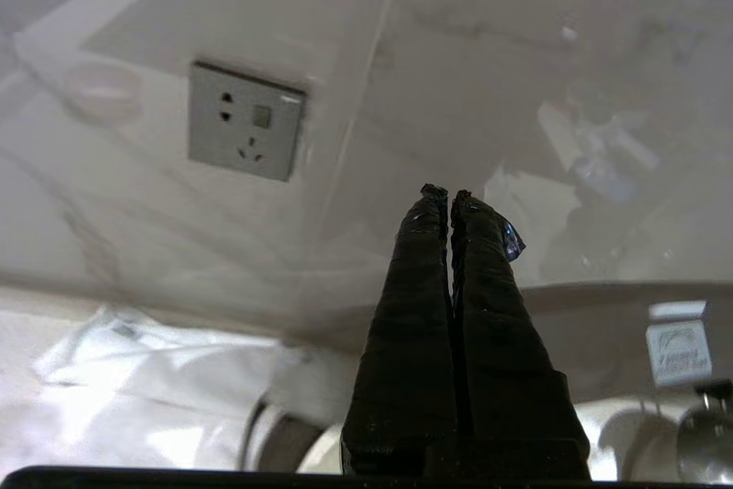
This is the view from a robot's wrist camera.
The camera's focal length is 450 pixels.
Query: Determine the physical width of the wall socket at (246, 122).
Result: 94mm
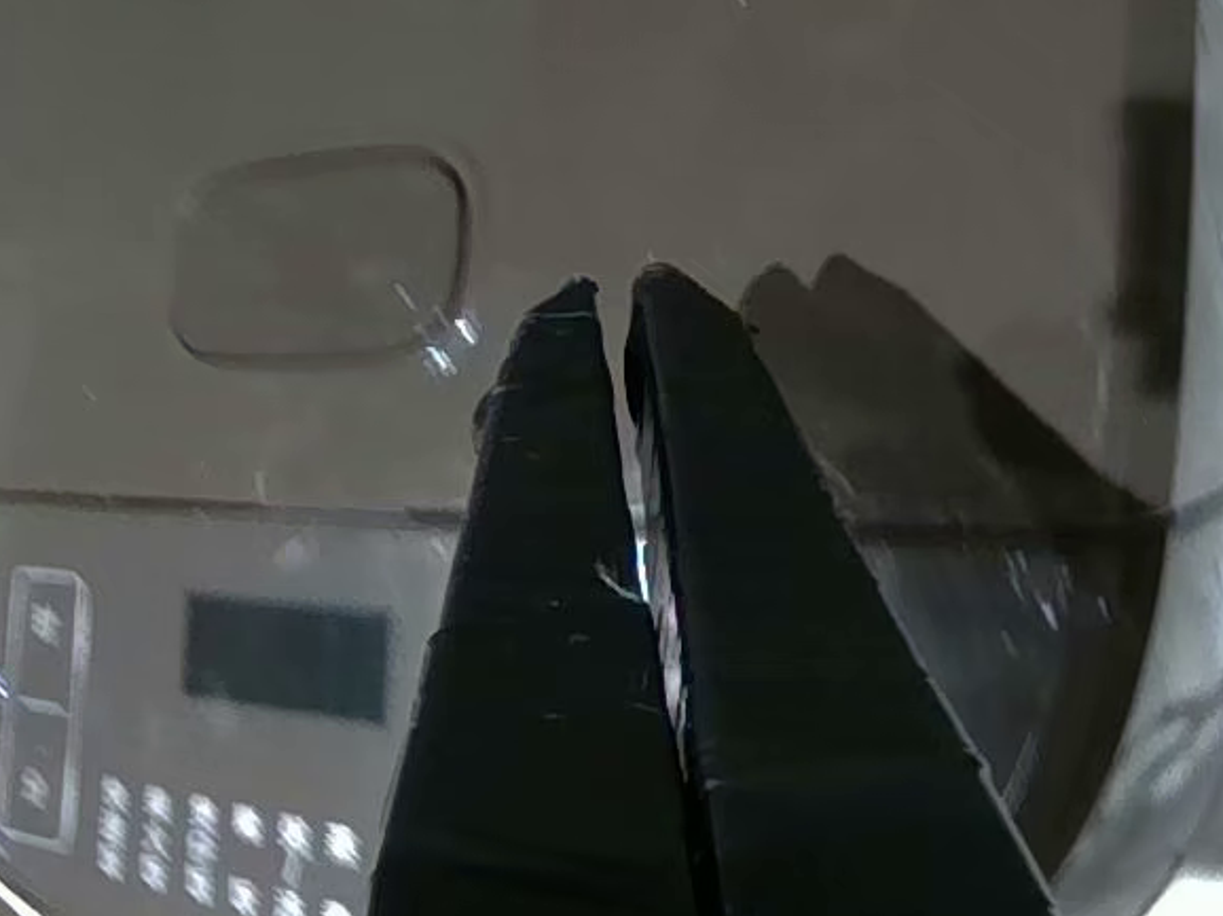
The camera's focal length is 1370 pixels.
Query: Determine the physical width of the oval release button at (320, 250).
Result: 34mm
